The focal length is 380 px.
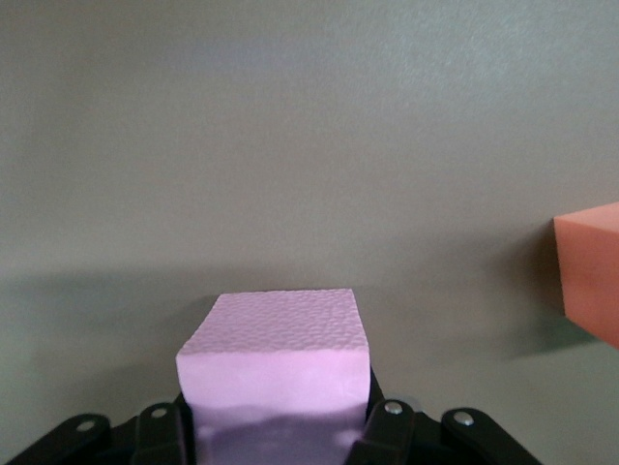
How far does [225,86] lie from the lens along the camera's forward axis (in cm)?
18.0

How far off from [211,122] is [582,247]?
0.620 ft

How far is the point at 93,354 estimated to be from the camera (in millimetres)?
203

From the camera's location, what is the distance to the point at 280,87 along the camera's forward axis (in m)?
0.18

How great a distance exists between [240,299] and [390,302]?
0.09 m

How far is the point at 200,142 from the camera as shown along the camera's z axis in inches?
7.25

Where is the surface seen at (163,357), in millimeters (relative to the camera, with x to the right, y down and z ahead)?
(-81, 68, 204)

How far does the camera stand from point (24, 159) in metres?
0.18

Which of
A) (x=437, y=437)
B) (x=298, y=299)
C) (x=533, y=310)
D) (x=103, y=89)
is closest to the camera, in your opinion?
(x=437, y=437)

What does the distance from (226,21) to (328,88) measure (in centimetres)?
5.6

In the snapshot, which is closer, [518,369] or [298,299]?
[298,299]

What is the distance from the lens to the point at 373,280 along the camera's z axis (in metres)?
0.20

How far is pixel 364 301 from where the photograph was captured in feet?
0.66

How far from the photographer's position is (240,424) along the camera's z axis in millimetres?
113

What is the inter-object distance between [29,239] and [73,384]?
0.08 m

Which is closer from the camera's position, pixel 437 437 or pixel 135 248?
pixel 437 437

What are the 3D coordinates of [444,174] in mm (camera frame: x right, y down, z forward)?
(67, -30, 190)

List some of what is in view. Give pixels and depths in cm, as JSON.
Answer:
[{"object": "pale pink block", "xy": [276, 372], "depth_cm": 10.9}]
